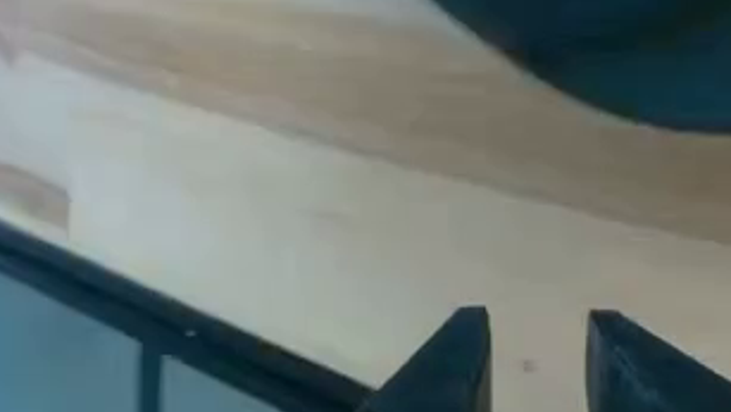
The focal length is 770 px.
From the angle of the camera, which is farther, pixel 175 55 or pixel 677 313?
pixel 175 55

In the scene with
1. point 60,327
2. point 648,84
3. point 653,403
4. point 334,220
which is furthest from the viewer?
point 60,327

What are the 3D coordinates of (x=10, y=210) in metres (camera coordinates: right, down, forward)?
(-0.125, 0.002, 0.299)

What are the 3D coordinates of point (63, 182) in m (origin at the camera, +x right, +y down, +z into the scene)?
(-0.099, -0.008, 0.277)

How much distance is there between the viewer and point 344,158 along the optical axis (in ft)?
0.68

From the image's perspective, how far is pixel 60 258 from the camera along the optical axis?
0.29 meters

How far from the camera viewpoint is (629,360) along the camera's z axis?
0.08 metres

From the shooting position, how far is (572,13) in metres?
0.16

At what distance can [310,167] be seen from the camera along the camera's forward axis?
21.3 centimetres

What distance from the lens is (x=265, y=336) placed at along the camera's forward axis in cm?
23.8

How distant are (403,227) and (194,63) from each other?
3.13 inches

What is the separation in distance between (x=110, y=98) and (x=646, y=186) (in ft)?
0.55

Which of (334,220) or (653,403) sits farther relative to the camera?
(334,220)

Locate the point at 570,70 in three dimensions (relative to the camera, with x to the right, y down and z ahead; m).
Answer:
(0.044, -0.029, 0.163)

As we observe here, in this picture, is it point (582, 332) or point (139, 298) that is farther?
point (139, 298)

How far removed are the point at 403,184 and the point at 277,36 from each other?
52 mm

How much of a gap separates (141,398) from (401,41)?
16.4cm

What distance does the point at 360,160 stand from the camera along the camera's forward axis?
20.3cm

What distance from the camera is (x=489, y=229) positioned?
0.18m

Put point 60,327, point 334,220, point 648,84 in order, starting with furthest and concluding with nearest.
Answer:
point 60,327 > point 334,220 > point 648,84

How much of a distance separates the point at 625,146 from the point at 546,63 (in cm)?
2.5

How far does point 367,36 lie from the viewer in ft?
0.63

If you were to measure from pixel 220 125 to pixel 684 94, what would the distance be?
0.13 meters
